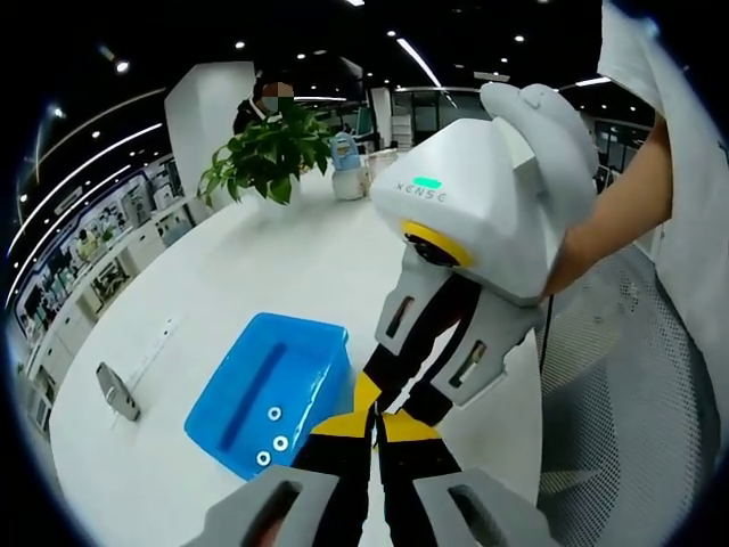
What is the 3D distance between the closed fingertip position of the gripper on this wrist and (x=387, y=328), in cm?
5.0

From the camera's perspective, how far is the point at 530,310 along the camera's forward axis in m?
0.096

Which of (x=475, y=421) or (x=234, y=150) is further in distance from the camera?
(x=234, y=150)

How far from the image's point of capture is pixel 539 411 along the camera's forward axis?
18.8 centimetres

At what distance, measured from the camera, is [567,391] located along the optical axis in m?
0.199

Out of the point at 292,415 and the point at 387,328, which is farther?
the point at 292,415

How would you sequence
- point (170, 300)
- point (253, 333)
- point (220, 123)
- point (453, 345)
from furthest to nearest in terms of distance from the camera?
point (220, 123)
point (170, 300)
point (253, 333)
point (453, 345)

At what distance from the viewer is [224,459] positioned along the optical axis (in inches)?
5.31

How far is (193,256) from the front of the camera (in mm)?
563

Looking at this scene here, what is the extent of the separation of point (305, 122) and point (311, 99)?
15.939 feet

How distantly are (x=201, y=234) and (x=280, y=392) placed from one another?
31.47 inches

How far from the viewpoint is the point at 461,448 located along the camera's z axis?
17.9 cm

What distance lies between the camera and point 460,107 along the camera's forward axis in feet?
13.290

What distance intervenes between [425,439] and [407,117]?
5969 millimetres

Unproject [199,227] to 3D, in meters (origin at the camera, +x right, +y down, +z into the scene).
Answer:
(-0.750, -0.282, 0.786)

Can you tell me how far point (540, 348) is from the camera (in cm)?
25.3

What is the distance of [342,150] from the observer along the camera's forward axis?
0.596m

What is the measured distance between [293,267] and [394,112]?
5.685m

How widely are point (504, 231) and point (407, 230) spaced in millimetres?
32

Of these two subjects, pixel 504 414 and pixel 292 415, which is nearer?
pixel 504 414

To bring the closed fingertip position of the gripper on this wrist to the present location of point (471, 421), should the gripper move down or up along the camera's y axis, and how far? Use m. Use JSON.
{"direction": "down", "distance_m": 0.065}

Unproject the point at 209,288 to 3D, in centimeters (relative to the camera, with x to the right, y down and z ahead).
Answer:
(-35.7, -1.1, 42.0)

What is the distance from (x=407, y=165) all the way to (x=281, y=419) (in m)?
0.252

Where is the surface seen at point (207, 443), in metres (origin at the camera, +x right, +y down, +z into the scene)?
(-0.157, 0.138, 0.148)

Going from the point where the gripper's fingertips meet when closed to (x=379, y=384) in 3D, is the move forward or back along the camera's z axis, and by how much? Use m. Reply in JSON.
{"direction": "forward", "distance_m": 0.028}

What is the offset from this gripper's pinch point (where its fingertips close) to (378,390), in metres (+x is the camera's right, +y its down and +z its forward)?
(-0.003, 0.002, 0.027)

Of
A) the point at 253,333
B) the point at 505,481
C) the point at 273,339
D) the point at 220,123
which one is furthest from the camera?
the point at 220,123
